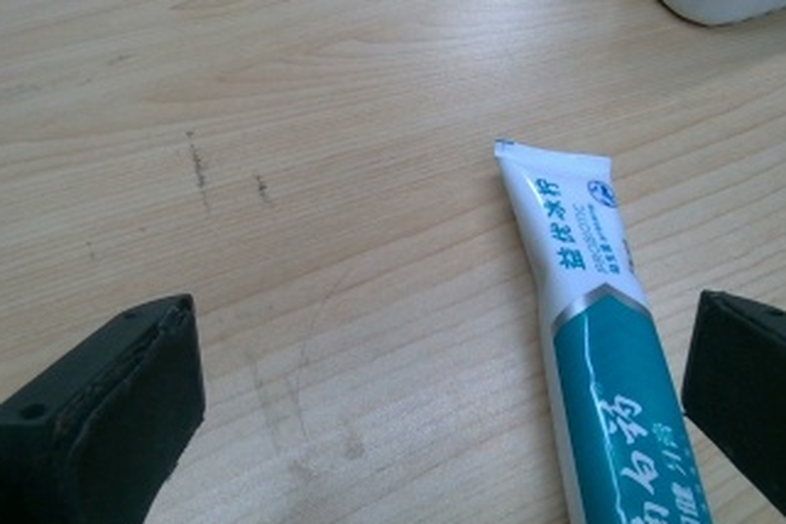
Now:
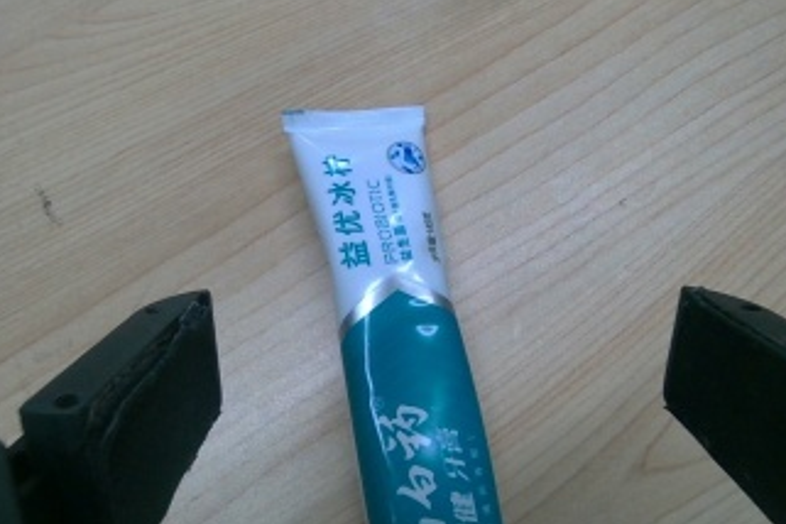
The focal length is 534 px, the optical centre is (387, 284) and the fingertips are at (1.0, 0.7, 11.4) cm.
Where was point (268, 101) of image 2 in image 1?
[467, 136]
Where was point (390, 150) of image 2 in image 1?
[590, 185]
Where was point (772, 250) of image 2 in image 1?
out of view
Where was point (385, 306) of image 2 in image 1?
[600, 306]
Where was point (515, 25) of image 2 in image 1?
[685, 110]
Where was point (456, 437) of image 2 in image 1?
[670, 433]
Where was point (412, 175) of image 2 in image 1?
[609, 207]
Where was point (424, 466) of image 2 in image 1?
[645, 453]
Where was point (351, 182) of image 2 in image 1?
[561, 202]
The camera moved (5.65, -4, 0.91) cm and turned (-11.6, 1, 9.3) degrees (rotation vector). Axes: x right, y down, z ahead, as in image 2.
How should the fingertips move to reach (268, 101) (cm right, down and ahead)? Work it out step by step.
Same point in image 1: (467, 136)
Lens distortion: small
Without the rotation = (467, 136) rotated by (11.6, -1, -9.3) degrees = (428, 0)
Disparity in x = 428 - 268 = 160 px
Pixels from centre = 428 - 387 = 41 px
Depth = (focal length * move right - pixels from centre * move ahead) / disparity = (534 * 5.65 - 41 * 0.91) / 160 = (3017.1 - 37.31) / 160 = 2979.79 / 160 = 18.6 cm
Right of the camera = (x - centre x) * depth / focal length = (268 - 387) * 18.6 / 534 = -4.1 cm
Down from the camera = (y - centre y) * depth / focal length = (101 - 284) * 18.6 / 534 = -6.4 cm
From the fingertips = (right, down, depth) - fingertips = (-4.1, -6.4, 18.6) - (1.0, 0.7, 11.4) = (-5.1, -7.1, 7.2) cm
Between the fingers? no
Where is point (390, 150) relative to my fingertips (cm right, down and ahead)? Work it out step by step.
Same point in image 1: (590, 185)
Lens distortion: small
Without the rotation = (590, 185) rotated by (11.6, -1, -9.3) degrees = (564, 35)
Disparity in x = 564 - 390 = 174 px
Pixels from centre = 564 - 387 = 177 px
Depth = (focal length * move right - pixels from centre * move ahead) / disparity = (534 * 5.65 - 177 * 0.91) / 174 = (3017.1 - 161.07) / 174 = 2856.03 / 174 = 16.4 cm
Right of the camera = (x - centre x) * depth / focal length = (390 - 387) * 16.4 / 534 = 0.1 cm
Down from the camera = (y - centre y) * depth / focal length = (150 - 284) * 16.4 / 534 = -4.1 cm
From the fingertips = (right, down, depth) - fingertips = (0.1, -4.1, 16.4) - (1.0, 0.7, 11.4) = (-0.9, -4.8, 5.0) cm
Between the fingers? no
